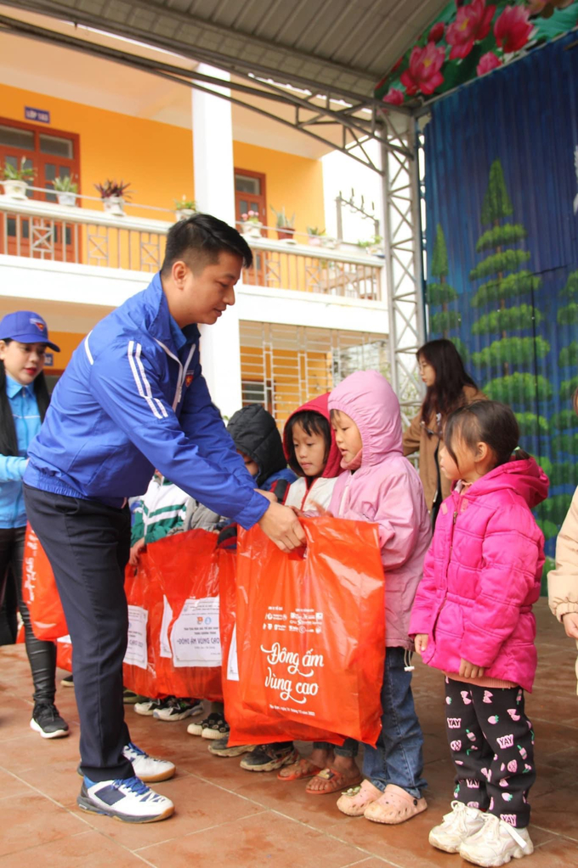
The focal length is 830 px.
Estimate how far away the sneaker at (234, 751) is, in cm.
303.5
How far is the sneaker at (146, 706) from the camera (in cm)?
366.8
